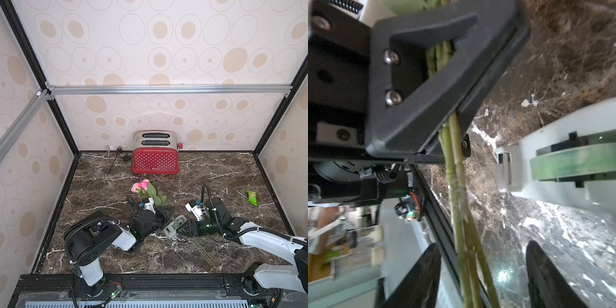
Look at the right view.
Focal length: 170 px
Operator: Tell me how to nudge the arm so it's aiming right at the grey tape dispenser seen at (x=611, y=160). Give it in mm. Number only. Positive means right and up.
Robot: (57, 51)
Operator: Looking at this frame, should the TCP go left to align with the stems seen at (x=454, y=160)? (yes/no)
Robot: yes
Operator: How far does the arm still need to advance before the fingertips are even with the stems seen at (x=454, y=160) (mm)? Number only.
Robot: 8
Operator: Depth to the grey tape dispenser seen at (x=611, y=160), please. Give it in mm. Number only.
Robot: 78
